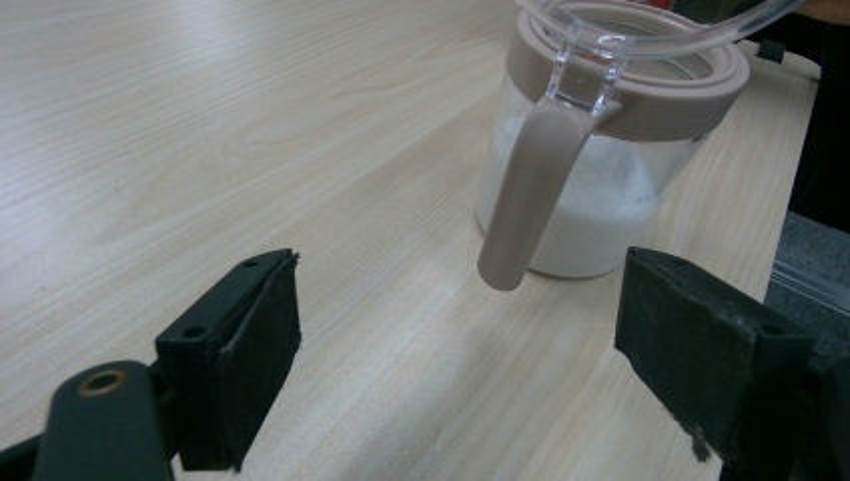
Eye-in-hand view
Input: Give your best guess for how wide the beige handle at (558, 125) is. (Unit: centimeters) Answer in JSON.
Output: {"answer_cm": 1.7}
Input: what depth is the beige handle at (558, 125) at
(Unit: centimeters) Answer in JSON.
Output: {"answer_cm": 12.2}
